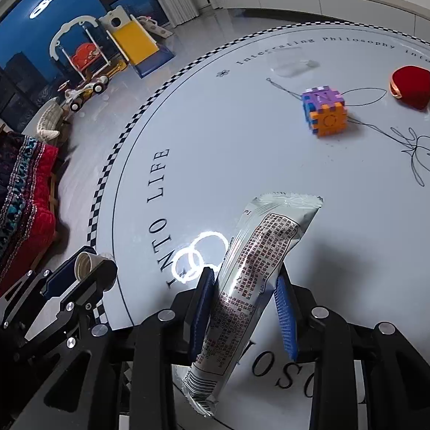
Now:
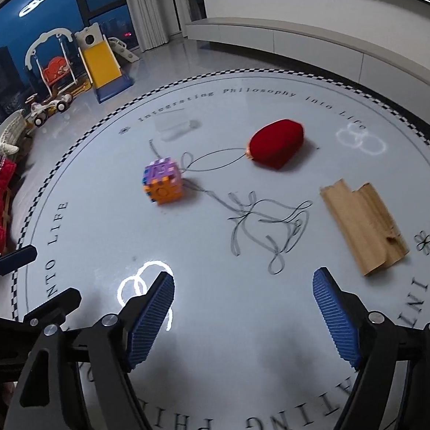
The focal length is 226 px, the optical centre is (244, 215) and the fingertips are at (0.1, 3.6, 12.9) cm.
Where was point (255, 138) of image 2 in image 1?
[396, 78]
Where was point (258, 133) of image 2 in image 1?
[395, 74]
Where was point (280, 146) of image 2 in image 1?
[423, 88]
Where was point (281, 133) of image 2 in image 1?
[417, 76]
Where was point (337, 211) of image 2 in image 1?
out of view
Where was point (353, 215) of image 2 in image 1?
out of view
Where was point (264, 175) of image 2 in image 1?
[411, 114]
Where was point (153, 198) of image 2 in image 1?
[316, 128]
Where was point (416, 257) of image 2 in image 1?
out of view
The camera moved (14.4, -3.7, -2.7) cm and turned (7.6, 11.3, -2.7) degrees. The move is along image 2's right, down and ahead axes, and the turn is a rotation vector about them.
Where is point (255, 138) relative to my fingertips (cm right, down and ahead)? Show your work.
In image 1: (396, 78)
Lens distortion: too large to triangulate
Estimated depth ≈ 28.6 cm
Right of the camera ≈ 1.6 cm
Down from the camera ≈ -10.2 cm
From the fingertips = (right, down, depth) - fingertips = (1.6, -10.2, 28.6) - (0.1, 3.6, 12.9) = (1.5, -13.8, 15.7) cm
Would the fingertips close on that exact spot? no
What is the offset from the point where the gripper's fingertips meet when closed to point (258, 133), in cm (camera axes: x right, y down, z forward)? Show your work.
In image 1: (395, 74)
Lens distortion: too large to triangulate
Estimated depth ≈ 29.2 cm
Right of the camera ≈ 1.9 cm
Down from the camera ≈ -11.1 cm
From the fingertips = (right, down, depth) - fingertips = (1.9, -11.1, 29.2) - (0.1, 3.6, 12.9) = (1.8, -14.7, 16.3) cm
Would the fingertips close on that exact spot? no
